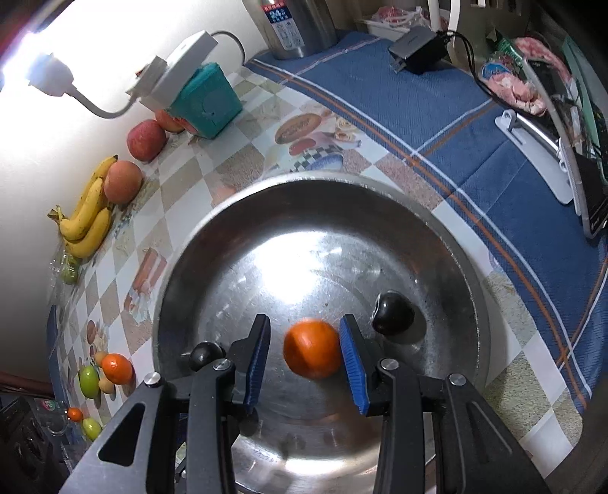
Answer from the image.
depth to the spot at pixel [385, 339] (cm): 14
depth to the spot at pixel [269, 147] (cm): 22
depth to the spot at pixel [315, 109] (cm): 21
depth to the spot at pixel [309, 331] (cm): 12
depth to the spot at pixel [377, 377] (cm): 7
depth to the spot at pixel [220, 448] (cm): 4
